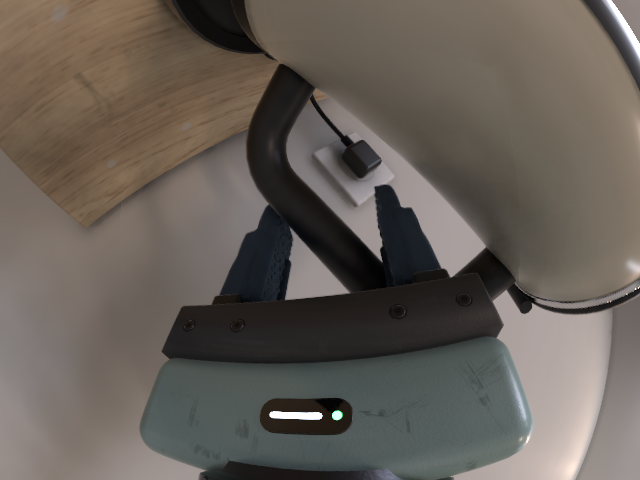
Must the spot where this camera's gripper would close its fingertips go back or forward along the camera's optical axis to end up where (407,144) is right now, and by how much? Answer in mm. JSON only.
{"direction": "back", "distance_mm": 68}

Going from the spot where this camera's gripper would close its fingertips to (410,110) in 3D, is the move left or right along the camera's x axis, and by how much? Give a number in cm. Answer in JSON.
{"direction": "right", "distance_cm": 2.1}

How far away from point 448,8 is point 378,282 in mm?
112

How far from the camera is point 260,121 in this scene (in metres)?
0.117

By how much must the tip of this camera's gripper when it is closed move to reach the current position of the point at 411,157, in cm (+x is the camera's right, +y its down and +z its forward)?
(2.9, -1.7, -6.0)

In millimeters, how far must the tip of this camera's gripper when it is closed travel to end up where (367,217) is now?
154

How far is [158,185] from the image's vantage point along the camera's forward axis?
0.735 ft

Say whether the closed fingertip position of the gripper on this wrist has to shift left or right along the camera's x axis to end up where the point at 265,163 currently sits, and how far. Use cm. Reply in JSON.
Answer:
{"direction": "left", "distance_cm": 3.4}

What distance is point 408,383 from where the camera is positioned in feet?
0.142

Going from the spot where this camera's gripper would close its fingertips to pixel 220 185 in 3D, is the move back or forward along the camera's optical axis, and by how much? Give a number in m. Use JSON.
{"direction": "forward", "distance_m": 0.096}

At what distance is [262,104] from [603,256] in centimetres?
15.6

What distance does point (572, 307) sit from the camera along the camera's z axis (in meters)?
0.062

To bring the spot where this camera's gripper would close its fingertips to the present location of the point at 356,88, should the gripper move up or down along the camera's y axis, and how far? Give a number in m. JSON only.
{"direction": "up", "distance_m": 0.037}

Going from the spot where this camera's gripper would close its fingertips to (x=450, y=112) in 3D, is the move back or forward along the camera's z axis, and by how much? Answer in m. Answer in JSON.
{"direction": "back", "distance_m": 0.094}

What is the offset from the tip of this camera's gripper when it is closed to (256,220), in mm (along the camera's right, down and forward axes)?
(-71, -4, 98)

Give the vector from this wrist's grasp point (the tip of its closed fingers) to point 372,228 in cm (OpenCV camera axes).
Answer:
(5.5, 0.2, 14.3)

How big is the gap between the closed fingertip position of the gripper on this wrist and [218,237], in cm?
13.2

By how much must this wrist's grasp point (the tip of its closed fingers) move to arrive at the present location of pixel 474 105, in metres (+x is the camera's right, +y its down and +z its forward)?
(0.034, -0.019, -0.101)

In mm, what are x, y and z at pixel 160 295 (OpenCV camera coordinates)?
(-145, 50, 197)

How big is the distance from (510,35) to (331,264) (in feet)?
0.379
